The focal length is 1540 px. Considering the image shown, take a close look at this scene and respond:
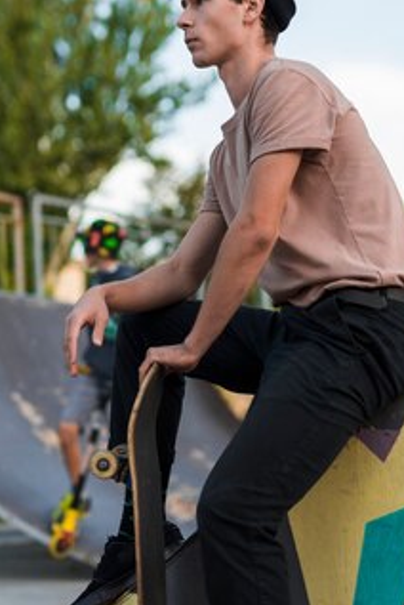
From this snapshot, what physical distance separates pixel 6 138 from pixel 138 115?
3.05m

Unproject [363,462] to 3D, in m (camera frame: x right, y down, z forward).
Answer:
(0.39, 0.38, 3.70)

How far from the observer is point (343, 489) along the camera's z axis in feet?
12.2

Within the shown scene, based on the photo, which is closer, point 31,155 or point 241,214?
point 241,214

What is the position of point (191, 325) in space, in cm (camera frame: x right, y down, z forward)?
(-3, 6, 385)

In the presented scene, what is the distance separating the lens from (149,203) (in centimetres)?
3183

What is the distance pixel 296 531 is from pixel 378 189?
0.85 m

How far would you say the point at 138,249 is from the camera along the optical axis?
20.0m

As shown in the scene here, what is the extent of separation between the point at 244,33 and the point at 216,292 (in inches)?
27.3

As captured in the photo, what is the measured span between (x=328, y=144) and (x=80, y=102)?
96.3 ft

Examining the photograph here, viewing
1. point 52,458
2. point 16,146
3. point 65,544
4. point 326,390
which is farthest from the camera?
point 16,146

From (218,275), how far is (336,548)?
0.72 m

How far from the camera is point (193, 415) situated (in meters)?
12.6

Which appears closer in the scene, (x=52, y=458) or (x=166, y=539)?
(x=166, y=539)

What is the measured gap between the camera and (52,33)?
32422mm

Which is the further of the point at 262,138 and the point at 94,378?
the point at 94,378

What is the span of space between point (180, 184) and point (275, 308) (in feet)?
89.6

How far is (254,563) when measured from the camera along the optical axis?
345 centimetres

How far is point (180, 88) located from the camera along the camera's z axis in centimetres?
3329

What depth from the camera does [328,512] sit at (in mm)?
3722

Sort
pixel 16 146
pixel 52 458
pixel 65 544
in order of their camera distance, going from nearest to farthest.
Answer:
pixel 65 544 < pixel 52 458 < pixel 16 146

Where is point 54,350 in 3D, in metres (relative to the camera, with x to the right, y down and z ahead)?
(-1.15, 0.37, 12.04)

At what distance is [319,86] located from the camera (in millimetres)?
3679
